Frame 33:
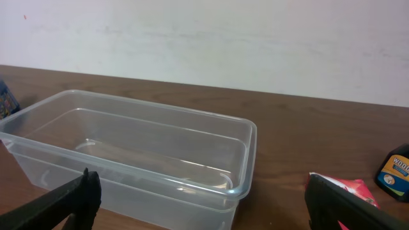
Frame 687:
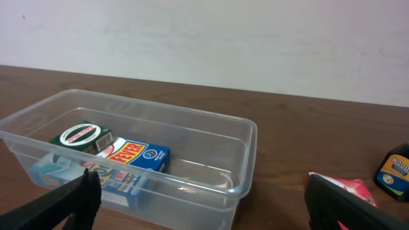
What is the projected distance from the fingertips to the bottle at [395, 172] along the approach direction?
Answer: about 15.9 centimeters
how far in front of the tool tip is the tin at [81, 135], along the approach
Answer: about 19.6 centimeters
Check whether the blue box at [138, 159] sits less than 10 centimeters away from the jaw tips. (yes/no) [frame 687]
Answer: no
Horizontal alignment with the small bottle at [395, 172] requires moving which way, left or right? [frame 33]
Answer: right
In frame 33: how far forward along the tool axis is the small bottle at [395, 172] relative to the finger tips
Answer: about 15.9 centimeters
